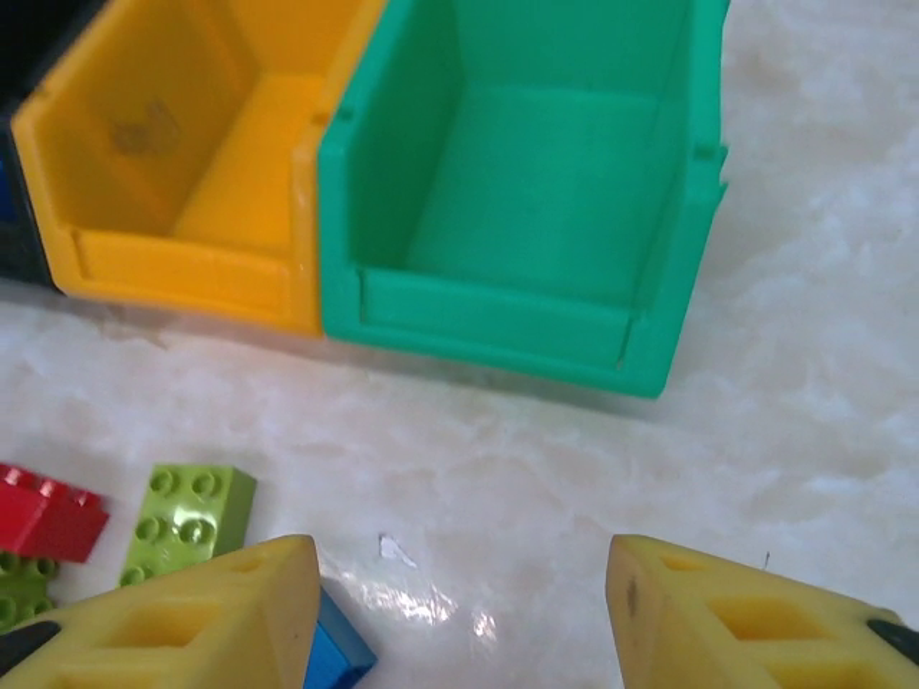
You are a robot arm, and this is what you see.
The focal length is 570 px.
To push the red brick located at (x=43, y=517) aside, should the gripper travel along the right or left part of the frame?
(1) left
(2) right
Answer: (1)
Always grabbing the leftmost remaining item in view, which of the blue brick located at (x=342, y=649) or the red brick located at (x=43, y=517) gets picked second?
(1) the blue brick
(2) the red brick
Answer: (1)
